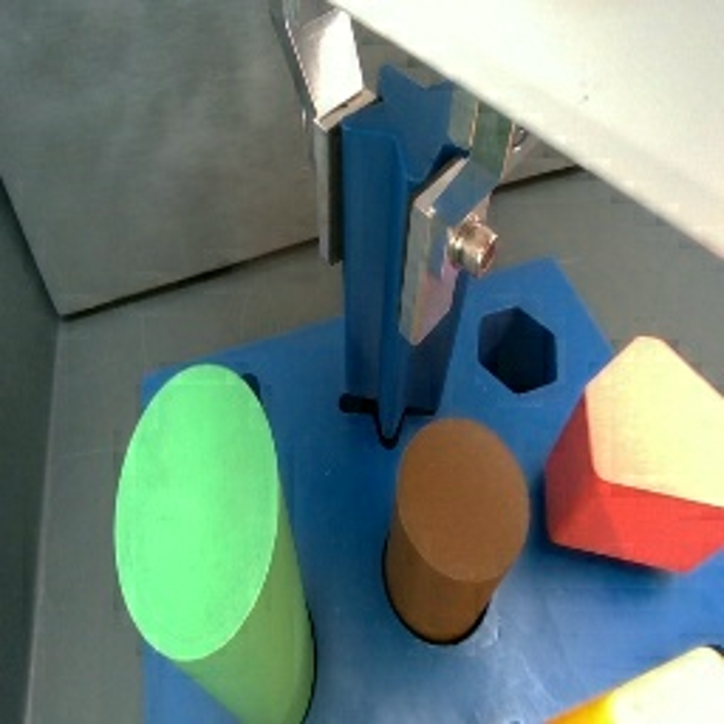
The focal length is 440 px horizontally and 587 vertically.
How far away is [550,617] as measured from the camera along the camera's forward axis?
0.17m

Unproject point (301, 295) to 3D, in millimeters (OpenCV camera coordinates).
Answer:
(-37, -37, 311)

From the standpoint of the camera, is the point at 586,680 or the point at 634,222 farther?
the point at 634,222

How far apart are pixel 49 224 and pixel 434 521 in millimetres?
289

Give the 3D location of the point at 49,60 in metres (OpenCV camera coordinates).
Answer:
(-0.188, -0.141, 0.271)

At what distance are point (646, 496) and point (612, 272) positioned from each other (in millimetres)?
225

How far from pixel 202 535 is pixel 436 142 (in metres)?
0.10

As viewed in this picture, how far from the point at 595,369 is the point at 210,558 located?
0.673ft

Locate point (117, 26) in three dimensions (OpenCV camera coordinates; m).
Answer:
(-0.149, -0.161, 0.277)

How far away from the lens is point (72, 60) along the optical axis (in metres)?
0.27

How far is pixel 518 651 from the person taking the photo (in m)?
0.16

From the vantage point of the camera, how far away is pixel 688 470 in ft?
0.45

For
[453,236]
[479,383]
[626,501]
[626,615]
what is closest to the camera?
[453,236]

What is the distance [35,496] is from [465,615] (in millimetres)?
227

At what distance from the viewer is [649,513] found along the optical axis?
5.62 inches

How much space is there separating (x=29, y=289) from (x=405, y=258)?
0.864ft

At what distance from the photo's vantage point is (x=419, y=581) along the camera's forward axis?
0.449 feet

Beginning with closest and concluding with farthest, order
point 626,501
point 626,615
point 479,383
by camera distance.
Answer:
point 626,501
point 626,615
point 479,383

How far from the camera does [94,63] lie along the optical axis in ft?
0.91

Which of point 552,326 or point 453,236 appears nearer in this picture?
point 453,236

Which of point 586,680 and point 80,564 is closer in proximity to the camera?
point 586,680

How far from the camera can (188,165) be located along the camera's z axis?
300 millimetres

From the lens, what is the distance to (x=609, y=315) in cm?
30.3
